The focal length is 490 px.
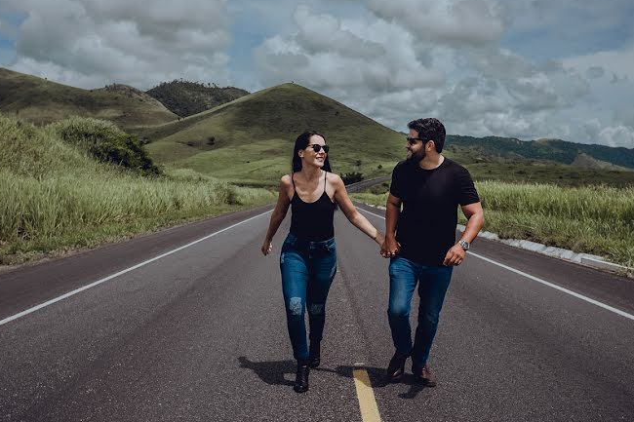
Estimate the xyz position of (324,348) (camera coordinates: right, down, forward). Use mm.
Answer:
(78, 1476, 5114)

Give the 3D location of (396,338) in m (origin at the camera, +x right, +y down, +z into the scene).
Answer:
(0.68, 1.09, 4.09)

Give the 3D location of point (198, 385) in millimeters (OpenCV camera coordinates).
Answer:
(-1022, 1508, 4098)

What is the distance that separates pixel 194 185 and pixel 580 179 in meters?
65.0

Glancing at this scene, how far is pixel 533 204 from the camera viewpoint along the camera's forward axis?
20.3 m

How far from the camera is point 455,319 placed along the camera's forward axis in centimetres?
637

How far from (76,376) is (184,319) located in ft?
6.38

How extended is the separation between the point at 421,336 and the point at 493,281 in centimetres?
558

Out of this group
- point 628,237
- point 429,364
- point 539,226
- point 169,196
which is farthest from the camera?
point 169,196

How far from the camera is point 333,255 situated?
13.9ft

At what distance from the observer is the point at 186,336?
5.46 metres

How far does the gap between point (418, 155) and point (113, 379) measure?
129 inches

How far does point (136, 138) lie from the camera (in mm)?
37484

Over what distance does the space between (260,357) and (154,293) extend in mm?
3469

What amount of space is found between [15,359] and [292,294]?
299 cm

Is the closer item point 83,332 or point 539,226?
point 83,332

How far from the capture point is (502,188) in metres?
24.4

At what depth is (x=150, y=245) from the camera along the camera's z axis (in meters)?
14.0

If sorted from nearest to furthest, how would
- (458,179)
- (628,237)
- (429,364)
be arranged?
(458,179) → (429,364) → (628,237)

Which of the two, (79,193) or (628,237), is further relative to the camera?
(79,193)

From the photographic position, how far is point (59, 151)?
27573mm

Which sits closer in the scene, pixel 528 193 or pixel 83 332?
pixel 83 332

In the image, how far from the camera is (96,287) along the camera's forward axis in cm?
808
